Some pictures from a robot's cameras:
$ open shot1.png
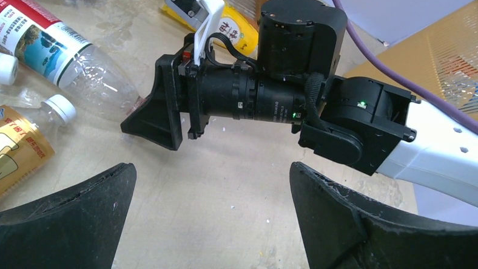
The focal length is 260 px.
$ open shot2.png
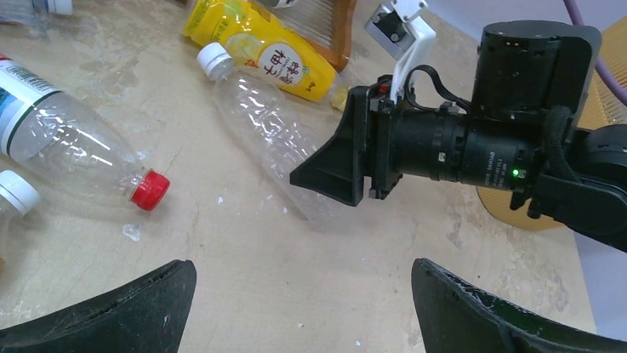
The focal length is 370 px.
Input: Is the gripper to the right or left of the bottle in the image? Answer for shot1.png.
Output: Right.
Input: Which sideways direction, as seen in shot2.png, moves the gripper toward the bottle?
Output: Left.
